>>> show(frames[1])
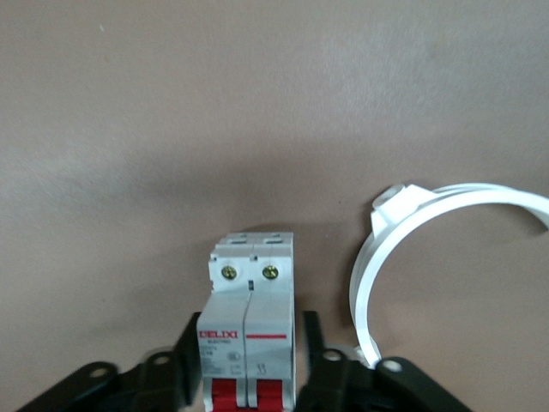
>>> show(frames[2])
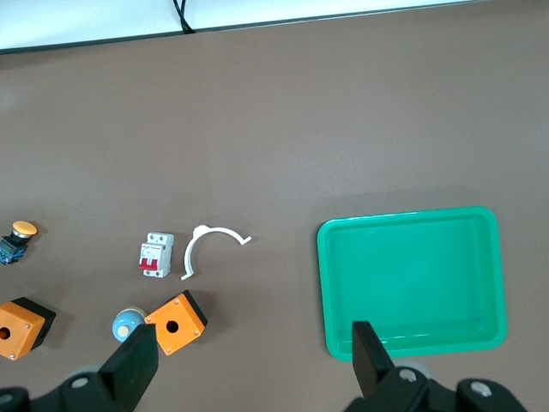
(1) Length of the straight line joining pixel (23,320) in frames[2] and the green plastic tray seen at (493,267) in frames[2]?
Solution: My estimate is 847 millimetres.
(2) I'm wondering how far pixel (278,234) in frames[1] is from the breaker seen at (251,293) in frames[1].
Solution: Straight line: 41 millimetres.
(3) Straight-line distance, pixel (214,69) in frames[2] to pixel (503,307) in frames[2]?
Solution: About 702 millimetres.
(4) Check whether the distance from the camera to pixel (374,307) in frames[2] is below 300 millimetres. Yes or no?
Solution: No
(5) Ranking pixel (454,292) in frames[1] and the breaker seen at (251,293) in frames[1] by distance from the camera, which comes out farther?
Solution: It would be pixel (454,292) in frames[1].
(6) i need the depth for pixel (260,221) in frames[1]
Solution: It's about 173 millimetres away.
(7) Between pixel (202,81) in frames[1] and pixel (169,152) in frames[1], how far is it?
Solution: About 39 millimetres apart.
